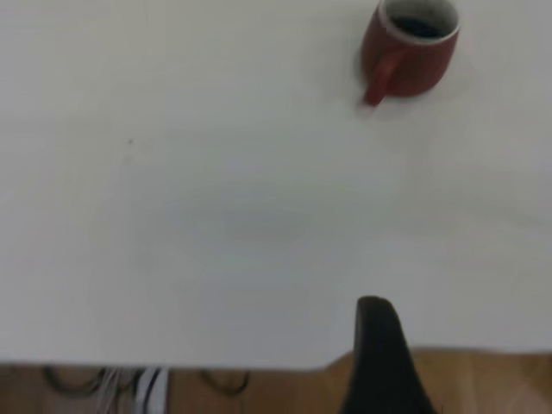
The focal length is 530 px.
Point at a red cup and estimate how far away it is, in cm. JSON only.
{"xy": [398, 45], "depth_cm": 51.0}
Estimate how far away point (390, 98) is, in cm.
58.3
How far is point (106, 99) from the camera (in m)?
0.57
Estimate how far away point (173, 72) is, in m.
0.59
